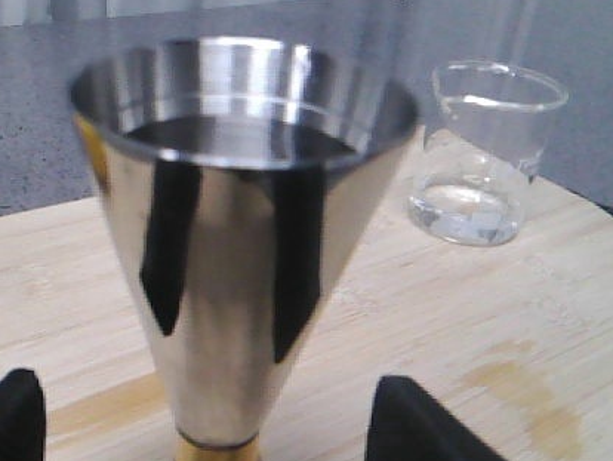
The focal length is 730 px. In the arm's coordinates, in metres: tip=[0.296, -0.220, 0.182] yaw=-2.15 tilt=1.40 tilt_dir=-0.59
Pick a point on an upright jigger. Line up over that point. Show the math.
Upright jigger: at (234, 291)
Going straight down, the gripper lands at: (206, 447)
Offset right in the image: about -0.002 m
Offset up in the image: about -0.014 m (as if seen from straight overhead; perspective puts the point's pixel above the landing spot)
Image right, in the arm's axes = (cos(yaw), sin(yaw)) = (cos(-2.15), sin(-2.15)) = (-0.547, -0.837)
Image up, in the arm's axes = (-sin(yaw), cos(yaw)) = (0.837, -0.547)
Move = offset right * image right + offset up * image up = -0.002 * (-0.547, -0.837) + (-0.014) * (0.837, -0.547) = (-0.011, 0.009) m
Goal = tip + move = (0.296, -0.220) + (-0.011, 0.009) = (0.285, -0.211) m
Distance to move = sqrt((-0.011)^2 + 0.009^2) = 0.014 m
Lined up to begin with (within 0.02 m)? 0.014 < 0.02, so yes
